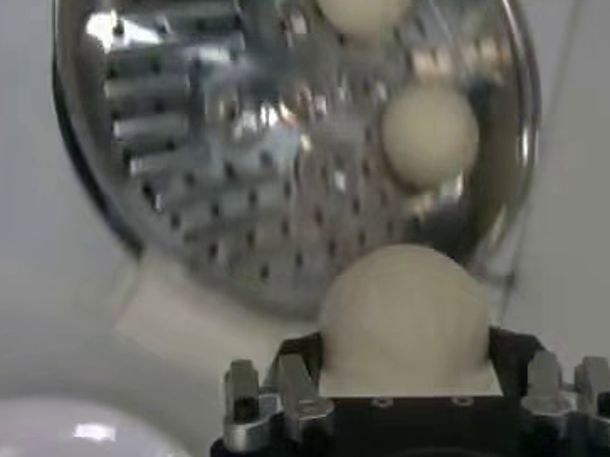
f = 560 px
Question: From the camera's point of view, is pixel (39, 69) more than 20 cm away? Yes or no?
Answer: yes

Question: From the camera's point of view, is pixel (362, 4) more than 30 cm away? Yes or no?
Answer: yes

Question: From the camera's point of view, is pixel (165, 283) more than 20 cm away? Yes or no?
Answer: yes

